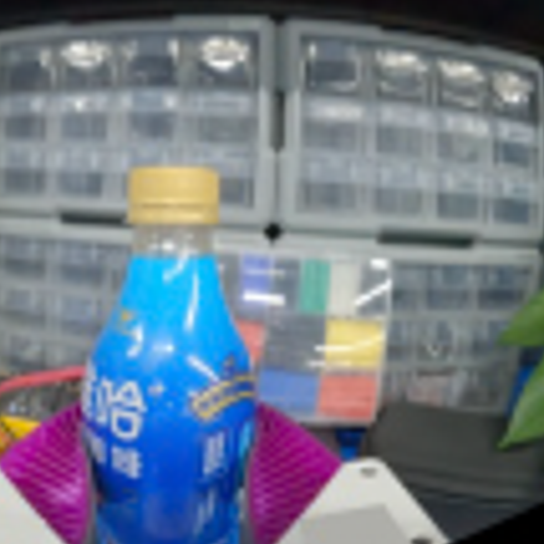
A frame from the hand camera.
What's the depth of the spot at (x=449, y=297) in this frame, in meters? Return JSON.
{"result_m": 0.394}

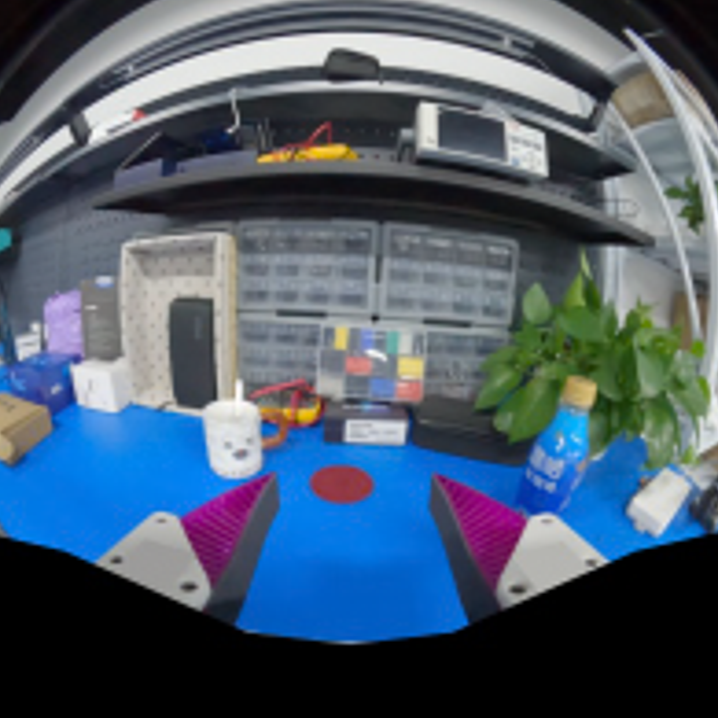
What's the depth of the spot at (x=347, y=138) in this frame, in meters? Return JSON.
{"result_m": 0.628}

